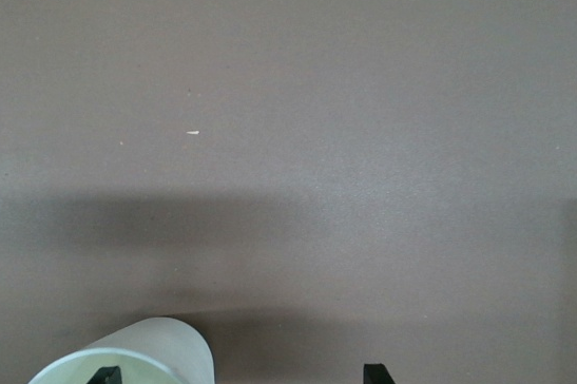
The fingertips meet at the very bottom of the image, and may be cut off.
how do i move the hand so it points straight at the cup, left/right and up/down
I need it in cm. Round it. Positive means right and up.
(-3, 1)
